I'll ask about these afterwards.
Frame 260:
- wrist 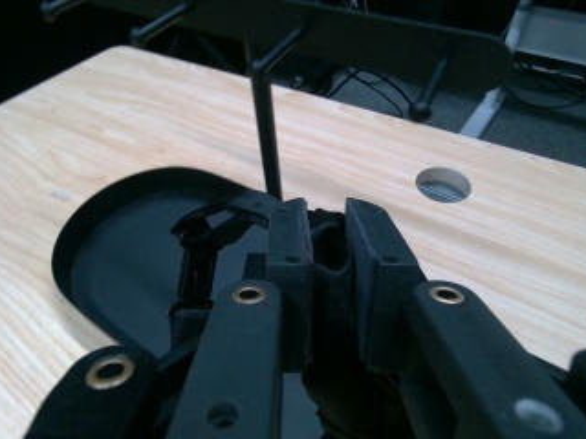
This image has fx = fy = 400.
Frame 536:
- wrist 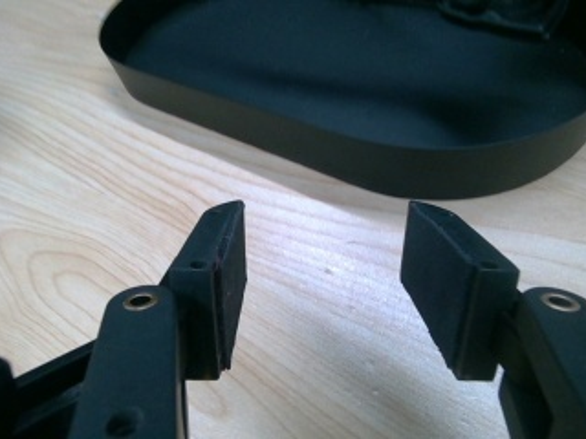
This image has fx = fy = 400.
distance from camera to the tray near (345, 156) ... 16.3 centimetres
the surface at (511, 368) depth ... 7.0 centimetres
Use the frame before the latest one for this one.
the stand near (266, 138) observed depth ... 25.4 centimetres
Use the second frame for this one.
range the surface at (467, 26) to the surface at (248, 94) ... 13.3 centimetres
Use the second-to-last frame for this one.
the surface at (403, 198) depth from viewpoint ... 35.9 centimetres
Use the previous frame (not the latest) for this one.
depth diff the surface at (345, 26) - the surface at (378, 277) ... 9.5 centimetres
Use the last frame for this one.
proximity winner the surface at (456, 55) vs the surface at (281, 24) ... the surface at (456, 55)
